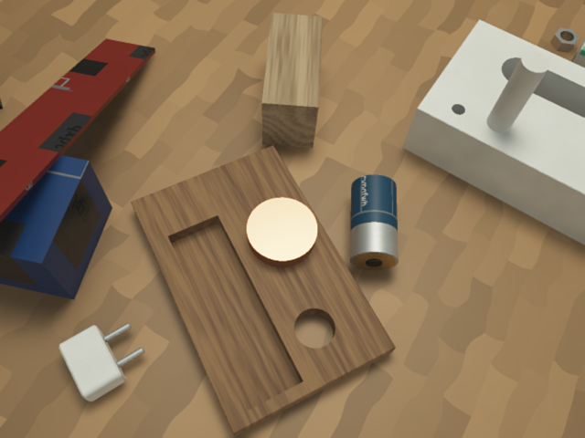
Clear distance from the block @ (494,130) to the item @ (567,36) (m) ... 0.07
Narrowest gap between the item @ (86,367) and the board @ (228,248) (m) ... 0.03
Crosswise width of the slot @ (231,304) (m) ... 0.04
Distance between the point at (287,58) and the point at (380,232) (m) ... 0.15
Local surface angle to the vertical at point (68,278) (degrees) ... 0
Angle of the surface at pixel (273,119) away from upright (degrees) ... 0
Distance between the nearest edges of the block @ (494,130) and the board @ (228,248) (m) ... 0.10
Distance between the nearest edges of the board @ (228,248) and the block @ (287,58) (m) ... 0.01
